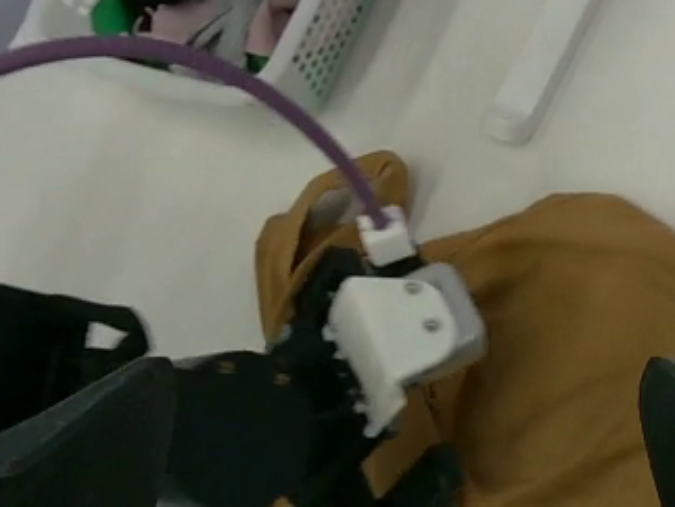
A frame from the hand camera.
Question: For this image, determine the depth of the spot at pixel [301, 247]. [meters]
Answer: Roughly 0.563 m

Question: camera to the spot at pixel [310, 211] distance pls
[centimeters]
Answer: Roughly 55.3 cm

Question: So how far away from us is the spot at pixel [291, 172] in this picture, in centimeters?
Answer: Roughly 62.9 cm

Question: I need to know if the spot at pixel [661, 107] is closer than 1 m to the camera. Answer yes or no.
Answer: Yes

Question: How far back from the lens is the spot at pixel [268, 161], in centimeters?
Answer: Roughly 64.3 cm

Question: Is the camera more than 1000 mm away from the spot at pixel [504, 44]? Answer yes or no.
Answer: No

